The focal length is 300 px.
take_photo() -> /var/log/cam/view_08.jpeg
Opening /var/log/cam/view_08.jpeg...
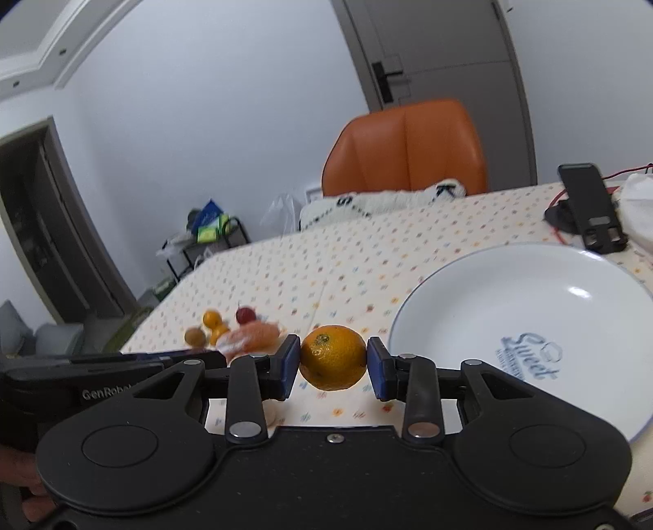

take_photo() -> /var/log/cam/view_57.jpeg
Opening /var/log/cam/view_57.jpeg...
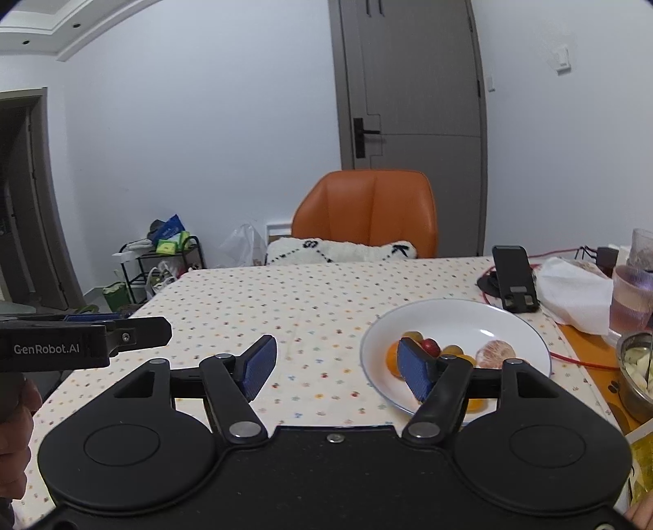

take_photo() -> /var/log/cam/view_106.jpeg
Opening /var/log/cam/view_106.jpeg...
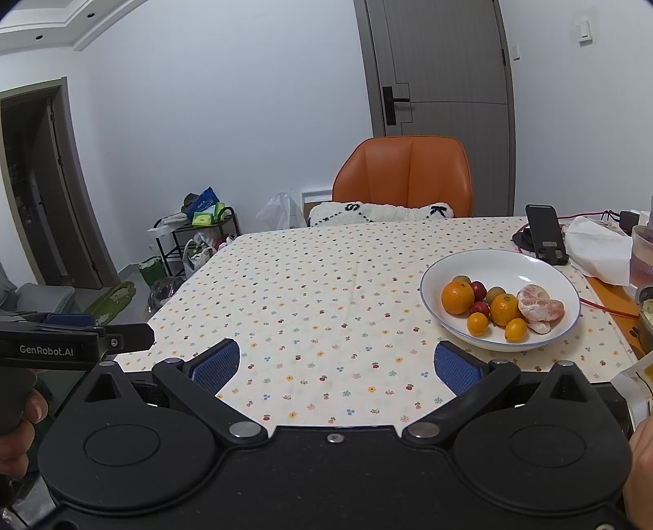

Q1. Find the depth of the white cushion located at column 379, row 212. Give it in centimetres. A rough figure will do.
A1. 91cm

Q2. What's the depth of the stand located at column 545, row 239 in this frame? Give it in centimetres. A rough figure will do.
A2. 43cm

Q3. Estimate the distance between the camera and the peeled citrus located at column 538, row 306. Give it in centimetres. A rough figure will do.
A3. 28cm

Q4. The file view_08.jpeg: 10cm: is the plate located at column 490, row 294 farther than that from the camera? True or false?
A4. True

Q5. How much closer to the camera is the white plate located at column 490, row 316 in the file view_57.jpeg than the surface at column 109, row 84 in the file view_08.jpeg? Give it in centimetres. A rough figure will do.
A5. 118cm

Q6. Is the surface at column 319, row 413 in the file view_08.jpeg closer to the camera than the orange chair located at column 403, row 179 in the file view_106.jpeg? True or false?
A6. True

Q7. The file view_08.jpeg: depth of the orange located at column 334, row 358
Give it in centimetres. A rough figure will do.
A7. 13cm

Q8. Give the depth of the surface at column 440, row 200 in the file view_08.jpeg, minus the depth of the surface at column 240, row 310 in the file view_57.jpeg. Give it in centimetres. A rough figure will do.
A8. 15cm

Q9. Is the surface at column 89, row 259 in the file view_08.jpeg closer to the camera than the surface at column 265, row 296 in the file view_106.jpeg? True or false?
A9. False

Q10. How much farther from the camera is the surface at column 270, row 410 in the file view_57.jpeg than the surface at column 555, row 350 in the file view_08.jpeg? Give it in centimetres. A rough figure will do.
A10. 11cm

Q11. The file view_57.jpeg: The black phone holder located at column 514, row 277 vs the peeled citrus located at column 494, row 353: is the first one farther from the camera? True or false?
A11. True

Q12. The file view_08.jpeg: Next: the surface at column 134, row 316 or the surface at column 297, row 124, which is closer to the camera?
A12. The surface at column 297, row 124

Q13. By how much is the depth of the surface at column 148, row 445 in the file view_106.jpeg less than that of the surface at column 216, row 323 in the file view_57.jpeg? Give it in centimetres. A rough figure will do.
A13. 40cm

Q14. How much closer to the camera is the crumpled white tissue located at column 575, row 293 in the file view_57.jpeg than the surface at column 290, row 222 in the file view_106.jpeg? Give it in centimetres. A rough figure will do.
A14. 145cm

